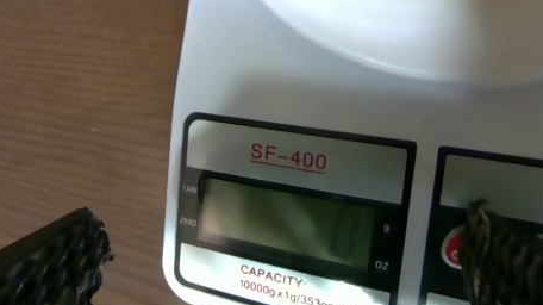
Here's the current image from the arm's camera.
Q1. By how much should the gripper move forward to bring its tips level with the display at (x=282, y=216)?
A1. 1.5 cm

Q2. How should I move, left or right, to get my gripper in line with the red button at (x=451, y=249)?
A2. right

